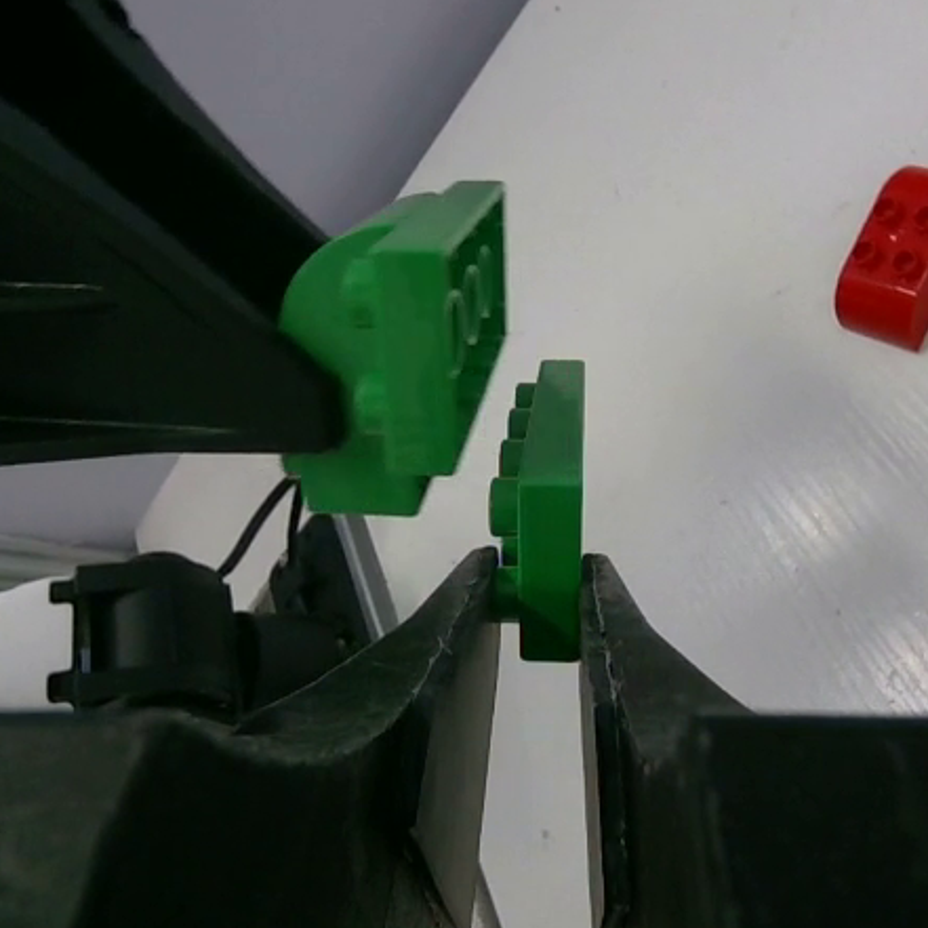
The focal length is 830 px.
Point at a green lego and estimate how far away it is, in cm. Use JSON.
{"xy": [396, 304], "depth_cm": 10.4}
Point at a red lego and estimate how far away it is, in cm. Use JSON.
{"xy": [924, 219], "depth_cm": 27.6}
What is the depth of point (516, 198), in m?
0.464
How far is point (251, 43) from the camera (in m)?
0.488
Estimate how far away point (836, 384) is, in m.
0.306
